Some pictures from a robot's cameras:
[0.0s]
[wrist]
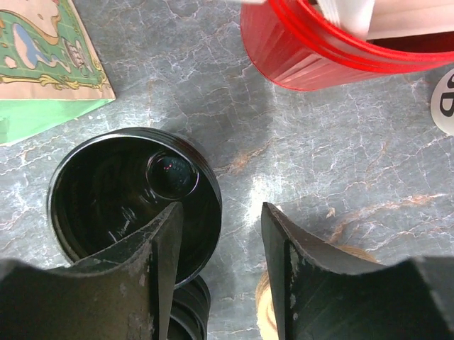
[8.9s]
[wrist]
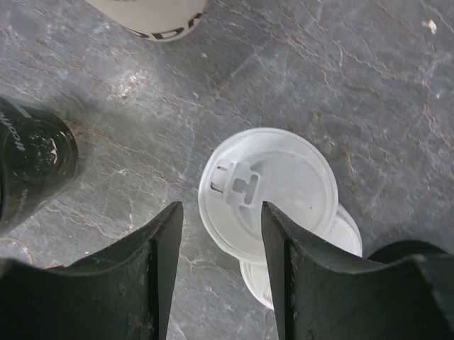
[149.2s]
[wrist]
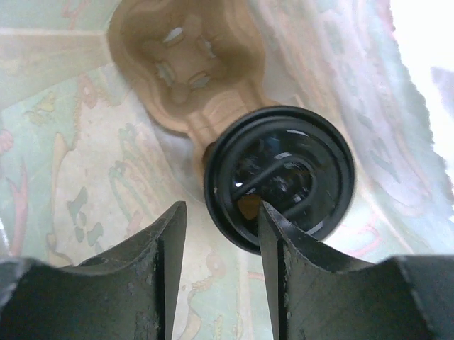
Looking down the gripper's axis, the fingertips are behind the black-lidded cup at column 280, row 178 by 1.6 centimetres.
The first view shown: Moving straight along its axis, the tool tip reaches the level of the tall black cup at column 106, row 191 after 2.5 centimetres.
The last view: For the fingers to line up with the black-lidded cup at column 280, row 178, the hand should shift 3.3 centimetres right.
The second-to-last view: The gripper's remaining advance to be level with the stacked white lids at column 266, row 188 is 2.4 centimetres.
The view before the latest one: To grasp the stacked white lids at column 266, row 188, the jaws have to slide right.
